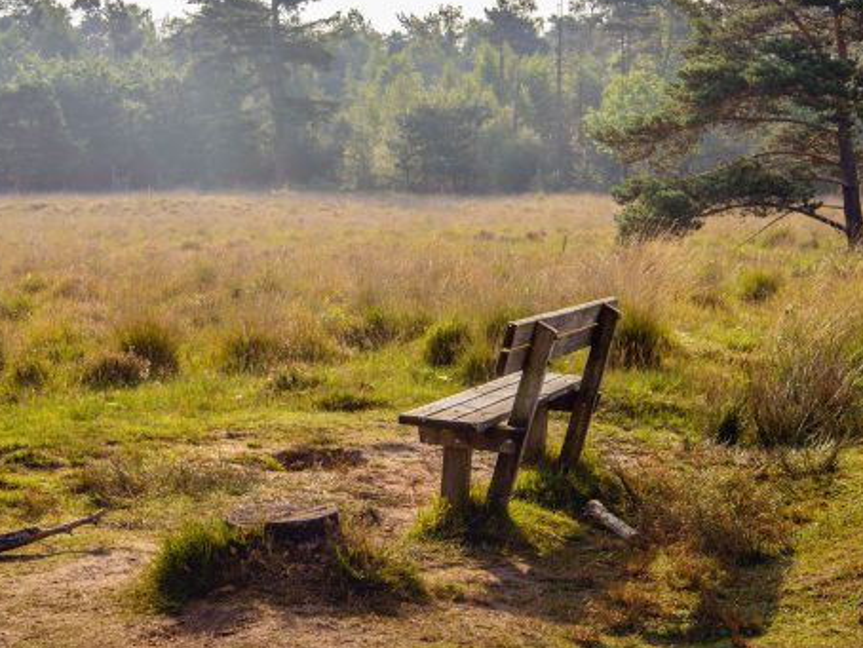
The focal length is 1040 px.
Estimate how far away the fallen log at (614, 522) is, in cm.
574.6
